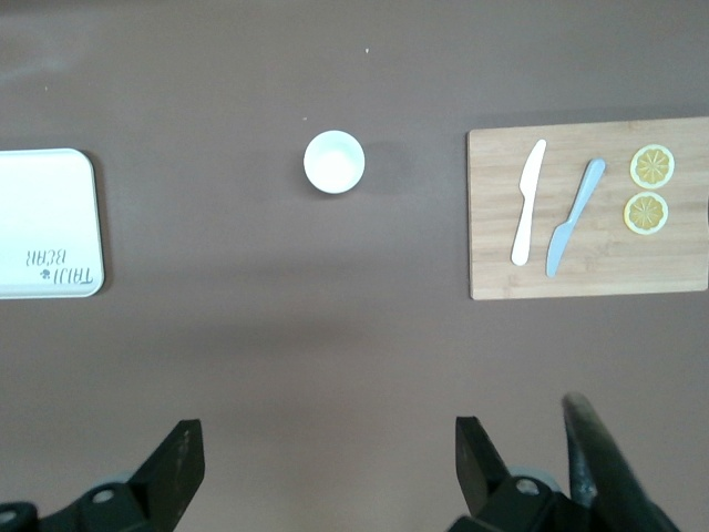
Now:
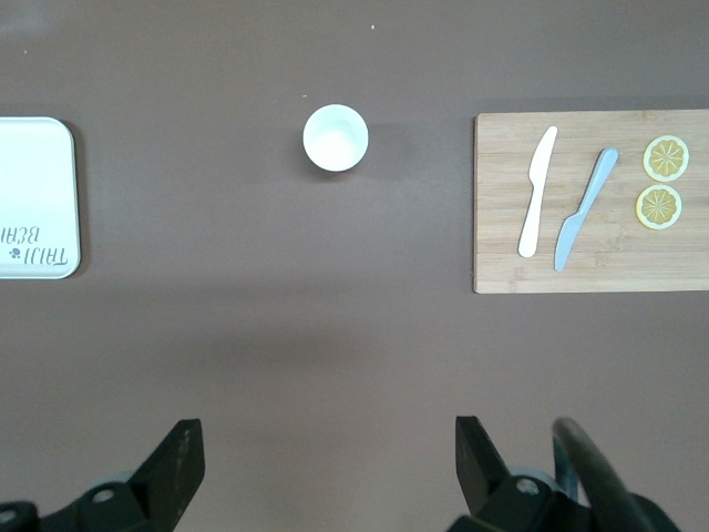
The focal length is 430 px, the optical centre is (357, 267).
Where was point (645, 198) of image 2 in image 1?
[632, 206]
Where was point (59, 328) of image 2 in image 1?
[88, 341]
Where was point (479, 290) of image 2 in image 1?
[475, 297]
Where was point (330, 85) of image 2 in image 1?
[329, 108]
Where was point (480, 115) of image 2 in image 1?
[471, 132]
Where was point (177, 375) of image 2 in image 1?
[197, 381]
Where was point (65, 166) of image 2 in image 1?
[87, 193]
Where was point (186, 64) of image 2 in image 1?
[193, 93]
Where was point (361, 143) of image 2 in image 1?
[358, 166]
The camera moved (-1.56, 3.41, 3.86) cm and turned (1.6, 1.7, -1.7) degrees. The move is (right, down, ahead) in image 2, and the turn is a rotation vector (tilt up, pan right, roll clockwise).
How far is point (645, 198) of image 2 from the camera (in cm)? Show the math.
Same point in image 1: (632, 206)
Lens distortion: small
Corrected for the turn = (632, 206) rotated by (-1.6, -1.7, 1.7) degrees = (615, 227)
Shift in x = 615 - 645 = -30 px
Pixels from centre = 615 - 357 = 258 px
Depth = (focal length * move right - pixels from centre * move ahead) / shift = (430 * (-1.56) - 258 * 3.86) / (-30) = (-670.8 - 995.88) / (-30) = -1666.68 / (-30) = 55.6 cm
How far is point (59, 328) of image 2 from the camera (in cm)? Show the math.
Same point in image 1: (88, 341)
Lens distortion: small
Corrected for the turn = (88, 341) rotated by (-1.6, -1.7, 1.7) degrees = (66, 347)
Shift in y = 347 - 328 = 19 px
Pixels from centre = 347 - 267 = 80 px
Depth = (focal length * move down - pixels from centre * move ahead) / shift = (430 * 3.41 - 80 * 3.86) / 19 = (1466.3 - 308.8) / 19 = 1157.5 / 19 = 60.9 cm
